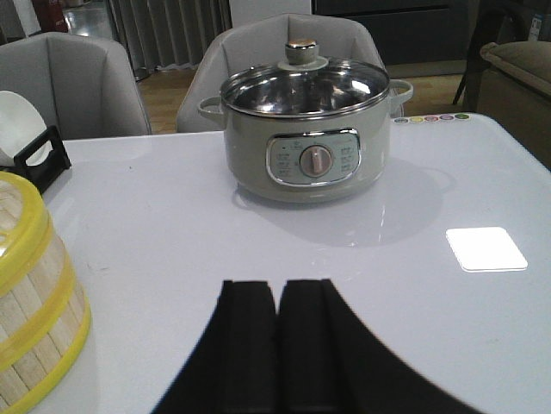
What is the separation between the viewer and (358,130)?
20.82 inches

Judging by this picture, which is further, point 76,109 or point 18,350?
point 76,109

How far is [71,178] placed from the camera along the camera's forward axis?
716 mm

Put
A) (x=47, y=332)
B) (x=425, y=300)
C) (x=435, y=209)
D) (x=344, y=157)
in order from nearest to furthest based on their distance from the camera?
(x=47, y=332), (x=425, y=300), (x=344, y=157), (x=435, y=209)

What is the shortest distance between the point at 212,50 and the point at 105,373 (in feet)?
2.37

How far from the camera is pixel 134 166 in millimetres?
735

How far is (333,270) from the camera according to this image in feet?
1.57

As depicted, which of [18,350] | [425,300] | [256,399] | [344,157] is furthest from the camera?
[344,157]

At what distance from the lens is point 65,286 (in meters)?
0.40

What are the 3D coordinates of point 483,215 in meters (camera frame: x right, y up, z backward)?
(0.271, -0.023, -0.550)

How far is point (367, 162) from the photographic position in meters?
0.56

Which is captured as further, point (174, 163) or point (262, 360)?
point (174, 163)

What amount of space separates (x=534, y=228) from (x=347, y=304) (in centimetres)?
51.6

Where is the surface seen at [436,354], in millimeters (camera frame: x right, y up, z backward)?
(145, -140, -381)

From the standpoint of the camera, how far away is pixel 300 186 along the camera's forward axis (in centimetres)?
54.2

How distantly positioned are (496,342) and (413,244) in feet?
0.48

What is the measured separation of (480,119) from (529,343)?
1.709 ft

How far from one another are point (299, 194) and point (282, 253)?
86 mm

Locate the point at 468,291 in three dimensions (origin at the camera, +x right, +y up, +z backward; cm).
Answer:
(20.3, -9.7, -44.2)

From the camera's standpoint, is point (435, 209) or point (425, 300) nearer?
point (425, 300)

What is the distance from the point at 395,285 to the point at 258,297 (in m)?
0.38

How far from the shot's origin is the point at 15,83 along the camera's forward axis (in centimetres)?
94.7

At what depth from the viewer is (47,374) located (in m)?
0.38
